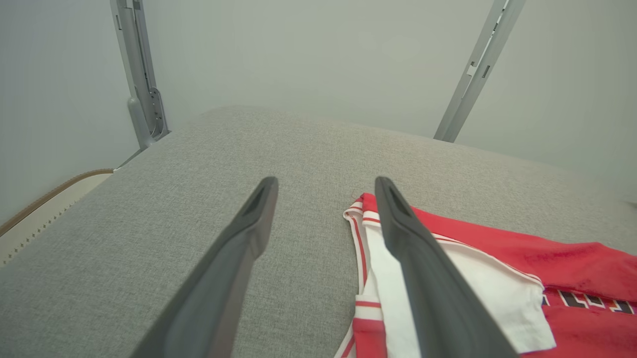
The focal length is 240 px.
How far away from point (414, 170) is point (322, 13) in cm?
53.4

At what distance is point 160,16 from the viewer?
0.70 m

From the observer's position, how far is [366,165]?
35.8 cm

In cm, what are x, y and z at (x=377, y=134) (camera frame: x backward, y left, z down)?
(-47.2, -11.4, -7.0)

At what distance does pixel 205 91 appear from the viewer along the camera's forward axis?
0.81m

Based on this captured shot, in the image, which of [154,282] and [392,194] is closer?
[392,194]

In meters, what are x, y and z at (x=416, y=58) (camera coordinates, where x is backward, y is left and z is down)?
(-0.691, -0.280, -0.322)

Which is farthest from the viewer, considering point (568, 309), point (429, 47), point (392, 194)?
point (429, 47)

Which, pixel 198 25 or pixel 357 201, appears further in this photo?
pixel 198 25

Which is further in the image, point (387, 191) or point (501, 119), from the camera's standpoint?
point (501, 119)

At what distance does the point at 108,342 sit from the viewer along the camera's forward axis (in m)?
0.16

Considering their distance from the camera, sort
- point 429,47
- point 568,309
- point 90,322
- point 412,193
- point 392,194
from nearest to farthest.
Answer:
1. point 392,194
2. point 90,322
3. point 568,309
4. point 412,193
5. point 429,47

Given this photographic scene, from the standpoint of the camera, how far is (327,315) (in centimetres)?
19.2

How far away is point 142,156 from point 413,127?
74.1 cm

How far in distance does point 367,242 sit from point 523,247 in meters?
0.16

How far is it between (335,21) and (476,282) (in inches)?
27.18

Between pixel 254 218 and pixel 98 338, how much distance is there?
0.18m

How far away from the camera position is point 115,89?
63.6 cm

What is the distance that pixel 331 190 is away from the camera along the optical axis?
30.3 centimetres

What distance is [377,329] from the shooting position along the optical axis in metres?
0.17

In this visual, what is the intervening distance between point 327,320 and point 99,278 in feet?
0.61

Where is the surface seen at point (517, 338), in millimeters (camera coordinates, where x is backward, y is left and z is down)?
(-175, -151, 129)

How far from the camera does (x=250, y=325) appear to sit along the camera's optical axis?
0.18 meters
